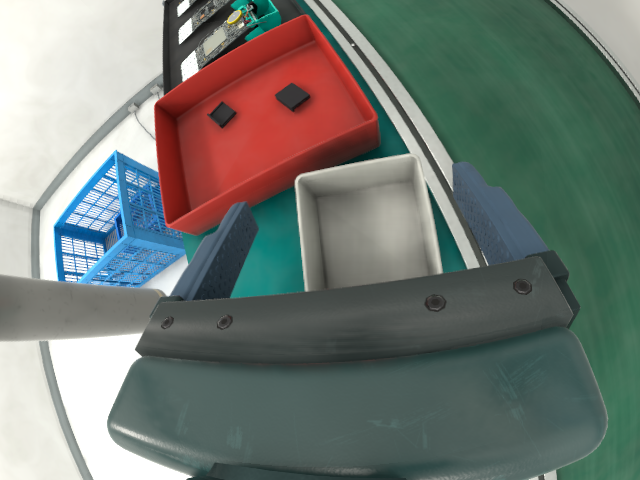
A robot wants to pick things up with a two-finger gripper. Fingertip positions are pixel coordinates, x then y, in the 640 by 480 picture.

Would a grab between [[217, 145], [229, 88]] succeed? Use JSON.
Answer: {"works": false, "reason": "blocked"}

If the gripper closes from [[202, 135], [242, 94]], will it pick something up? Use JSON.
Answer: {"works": true}

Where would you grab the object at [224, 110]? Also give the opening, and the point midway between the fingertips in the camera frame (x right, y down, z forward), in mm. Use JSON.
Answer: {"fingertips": [[215, 104], [230, 128]], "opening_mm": 50, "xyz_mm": [-110, -140, 293]}

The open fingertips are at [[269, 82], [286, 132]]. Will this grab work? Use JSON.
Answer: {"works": false, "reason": "slips"}

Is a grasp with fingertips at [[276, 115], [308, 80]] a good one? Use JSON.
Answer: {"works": true}

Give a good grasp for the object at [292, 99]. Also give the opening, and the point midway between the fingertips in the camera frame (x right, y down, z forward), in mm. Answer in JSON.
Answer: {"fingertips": [[276, 113], [309, 83]], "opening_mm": 46, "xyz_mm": [-28, -146, 272]}

